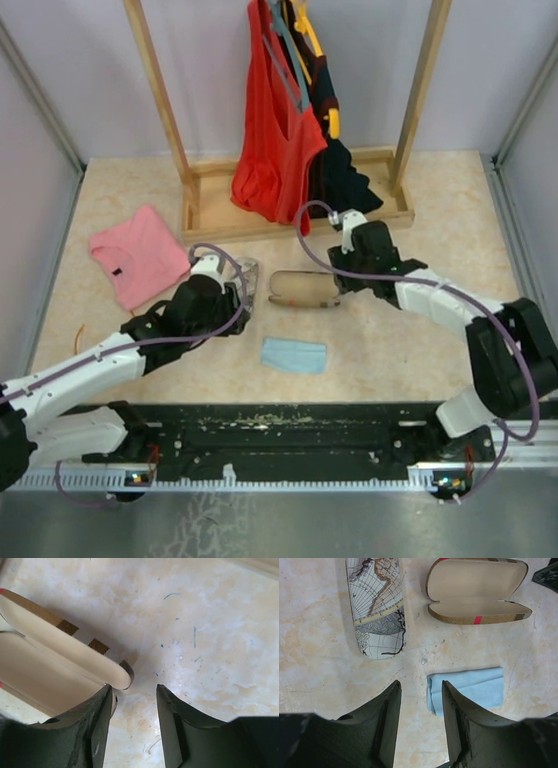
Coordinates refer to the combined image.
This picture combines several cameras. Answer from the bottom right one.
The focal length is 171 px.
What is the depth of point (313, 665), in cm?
20.4
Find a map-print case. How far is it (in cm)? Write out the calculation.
Position in the image: (377, 606)
Opposite edges: (351, 609), (402, 605)
Size in pixels = √((402 - 351)² + (609 - 605)²) = 51 px
Actual size ≈ 5.9 cm
Distance from the camera = focal length · actual size / size in pixels = 171 · 5.9 / 51 = 19.8 cm
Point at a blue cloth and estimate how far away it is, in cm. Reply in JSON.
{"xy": [471, 689], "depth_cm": 27.6}
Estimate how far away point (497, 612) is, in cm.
25.1
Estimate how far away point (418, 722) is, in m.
0.25
